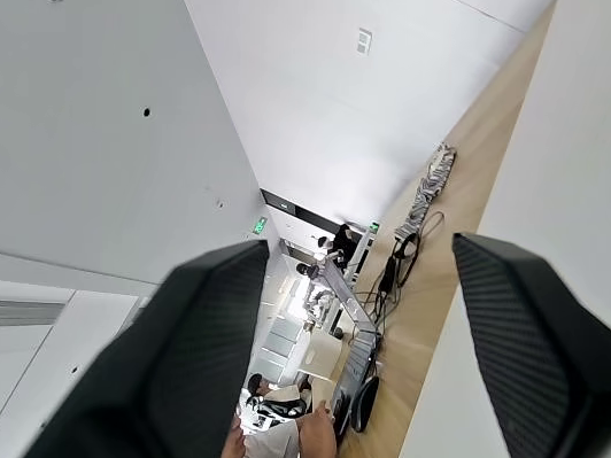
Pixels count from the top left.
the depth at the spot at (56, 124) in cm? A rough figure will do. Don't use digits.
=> One hundred thirty-six centimetres.
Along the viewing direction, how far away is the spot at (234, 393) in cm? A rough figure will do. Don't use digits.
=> Eight centimetres.
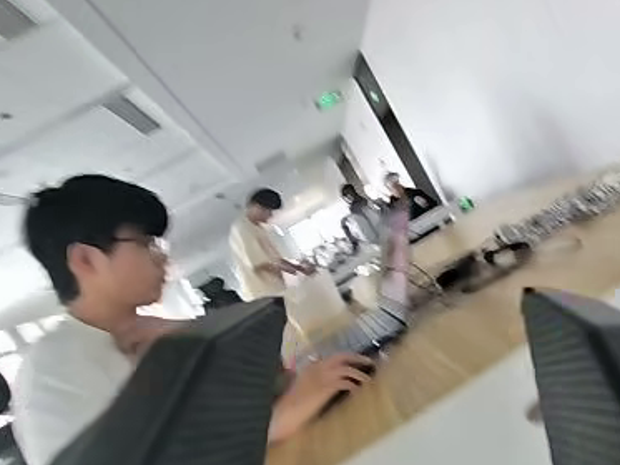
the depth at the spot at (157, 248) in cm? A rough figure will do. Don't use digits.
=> Ninety-six centimetres.
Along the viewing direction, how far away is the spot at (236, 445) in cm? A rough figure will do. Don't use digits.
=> Eight centimetres.
